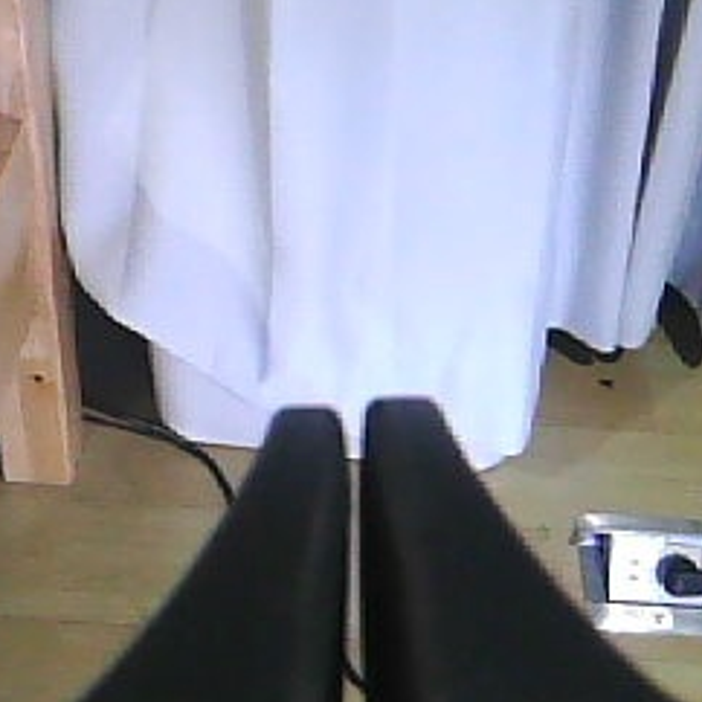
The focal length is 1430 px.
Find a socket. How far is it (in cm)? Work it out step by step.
Location: (625, 549)
Opposite edges: (647, 634), (655, 518)
Span in pixels = √((655 - 647)² + (634 - 518)²) = 116 px
Physical span ≈ 10.0 cm
Distance = focal length × physical span / span in pixels = 1430 × 10.0 / 116 = 123.3 cm
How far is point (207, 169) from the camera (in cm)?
114.6
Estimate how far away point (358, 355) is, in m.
1.231
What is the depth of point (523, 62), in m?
1.121
